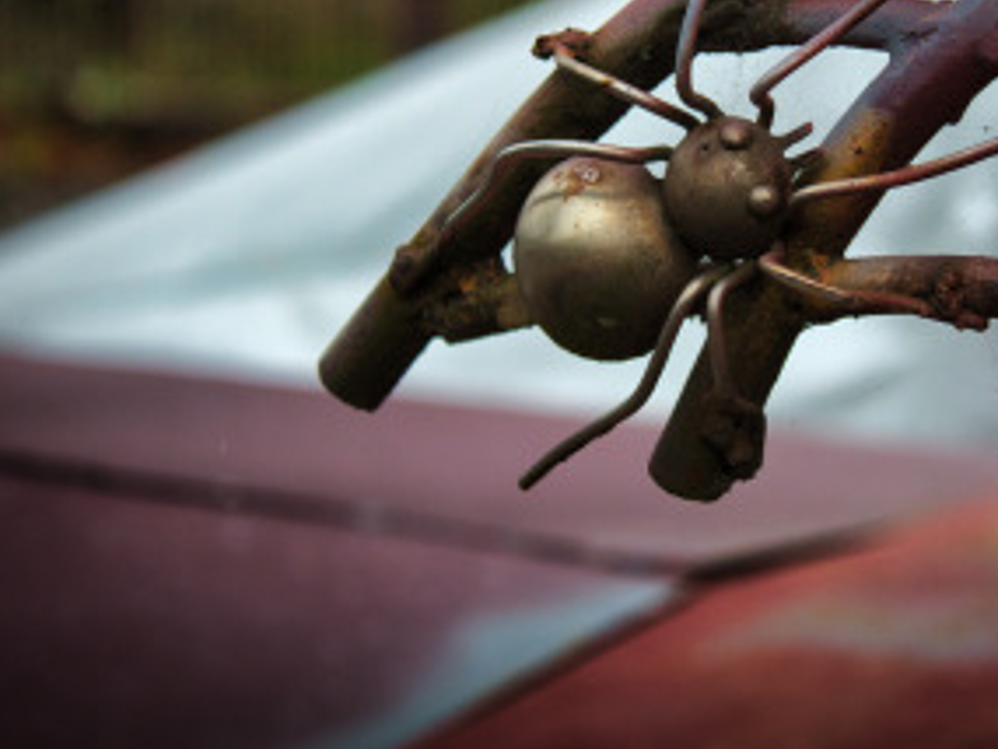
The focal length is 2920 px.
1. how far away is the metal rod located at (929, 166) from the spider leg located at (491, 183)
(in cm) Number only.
7.5
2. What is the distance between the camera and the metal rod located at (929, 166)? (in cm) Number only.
43.4
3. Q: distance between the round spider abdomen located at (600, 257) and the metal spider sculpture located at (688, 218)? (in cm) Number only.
1.4
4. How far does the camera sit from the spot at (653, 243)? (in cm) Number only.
43.4
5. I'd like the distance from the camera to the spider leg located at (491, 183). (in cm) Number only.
46.5
